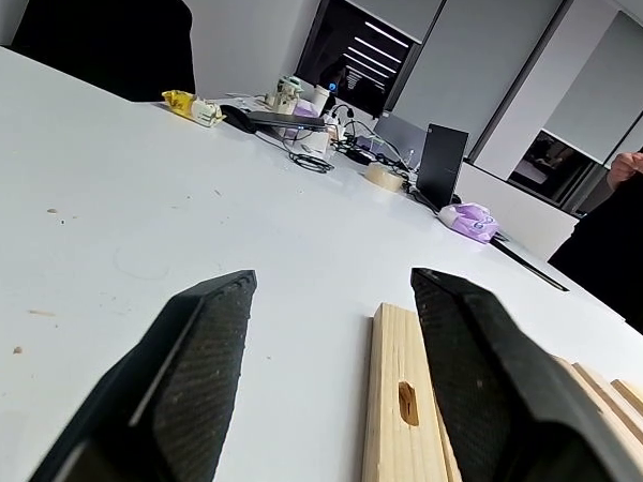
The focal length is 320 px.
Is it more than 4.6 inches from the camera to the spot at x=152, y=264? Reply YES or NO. YES
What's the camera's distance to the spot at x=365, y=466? about 5.8 inches
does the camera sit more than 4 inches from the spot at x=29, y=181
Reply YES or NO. YES
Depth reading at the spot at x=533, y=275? about 30.0 inches
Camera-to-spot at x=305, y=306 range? about 9.7 inches
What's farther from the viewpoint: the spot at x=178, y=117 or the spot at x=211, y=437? the spot at x=178, y=117
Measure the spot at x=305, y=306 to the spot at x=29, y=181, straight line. about 8.7 inches
